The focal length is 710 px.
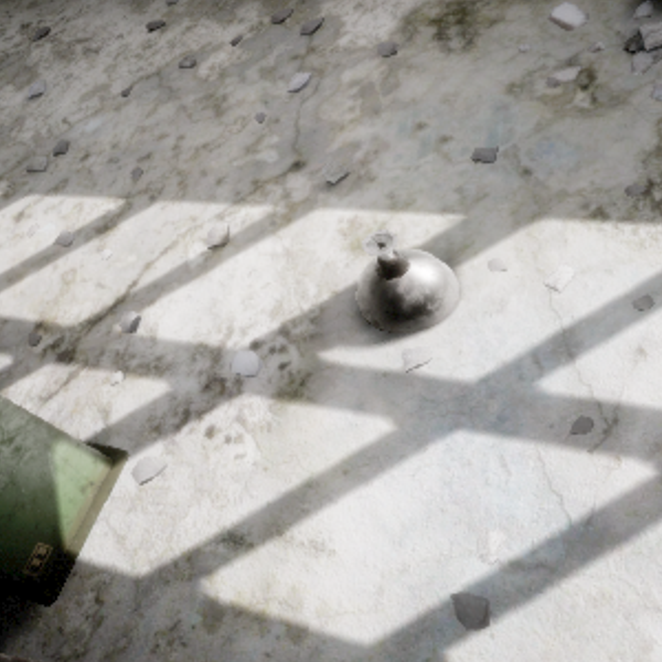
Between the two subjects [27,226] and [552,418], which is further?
[27,226]

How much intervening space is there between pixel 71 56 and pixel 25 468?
4.67m

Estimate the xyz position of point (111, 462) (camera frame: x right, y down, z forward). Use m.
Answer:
(-1.18, 0.75, 4.18)

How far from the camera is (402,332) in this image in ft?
12.6

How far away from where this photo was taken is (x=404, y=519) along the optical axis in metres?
3.28

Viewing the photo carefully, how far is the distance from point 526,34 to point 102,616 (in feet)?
14.5

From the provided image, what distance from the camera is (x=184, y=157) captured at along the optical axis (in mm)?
5539

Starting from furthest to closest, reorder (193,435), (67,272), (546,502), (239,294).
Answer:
1. (67,272)
2. (239,294)
3. (193,435)
4. (546,502)

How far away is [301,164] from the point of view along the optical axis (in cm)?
499

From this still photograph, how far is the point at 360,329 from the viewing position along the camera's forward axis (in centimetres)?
400

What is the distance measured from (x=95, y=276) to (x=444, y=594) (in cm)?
334

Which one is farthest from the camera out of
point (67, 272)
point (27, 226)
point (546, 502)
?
point (27, 226)

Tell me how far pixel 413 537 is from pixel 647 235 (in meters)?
2.00

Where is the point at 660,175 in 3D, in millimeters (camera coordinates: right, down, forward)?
(1856, -867, 3739)

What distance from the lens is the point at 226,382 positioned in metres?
4.19

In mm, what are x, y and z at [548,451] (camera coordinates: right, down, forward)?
(1030, 569, 3164)

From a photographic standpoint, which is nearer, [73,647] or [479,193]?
[73,647]

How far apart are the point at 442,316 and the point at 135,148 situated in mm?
3191

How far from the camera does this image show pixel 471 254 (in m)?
3.97

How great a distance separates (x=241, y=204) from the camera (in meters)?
5.00

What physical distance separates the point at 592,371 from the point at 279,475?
5.50ft

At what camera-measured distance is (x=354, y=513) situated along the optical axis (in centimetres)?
341

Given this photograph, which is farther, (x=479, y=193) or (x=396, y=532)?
(x=479, y=193)
